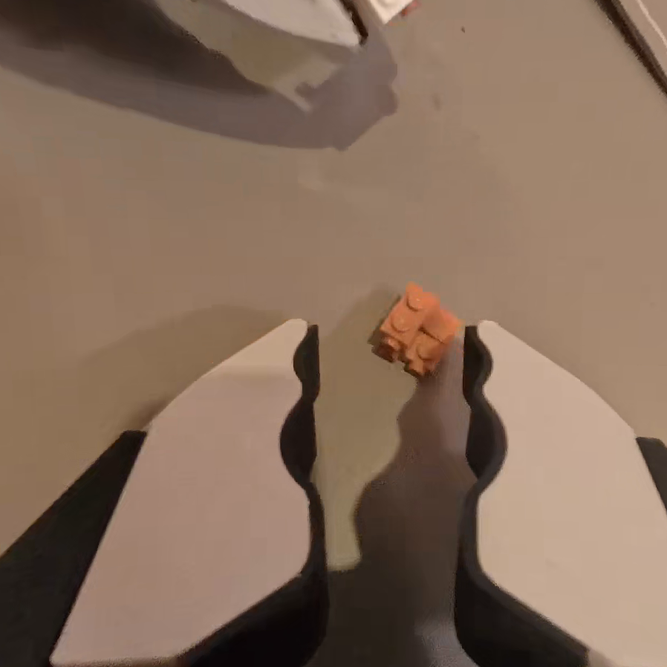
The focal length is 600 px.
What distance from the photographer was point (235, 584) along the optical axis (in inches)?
2.75

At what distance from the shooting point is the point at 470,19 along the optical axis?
0.190 m

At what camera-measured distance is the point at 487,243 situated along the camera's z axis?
0.167m

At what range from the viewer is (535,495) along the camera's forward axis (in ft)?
0.259

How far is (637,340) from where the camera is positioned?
155 mm

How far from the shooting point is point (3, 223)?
6.94 inches

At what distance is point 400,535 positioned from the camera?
14.4cm

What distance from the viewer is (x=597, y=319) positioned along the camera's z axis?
15.8cm
